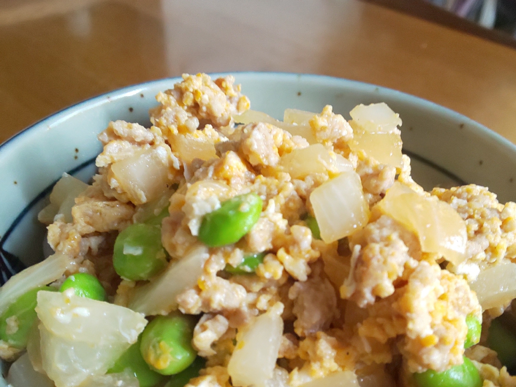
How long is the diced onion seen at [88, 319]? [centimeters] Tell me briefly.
Looks like 2.1 cm.

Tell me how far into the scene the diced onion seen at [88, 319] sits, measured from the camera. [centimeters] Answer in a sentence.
The camera is 16.3 cm from the diced onion seen at [88, 319].

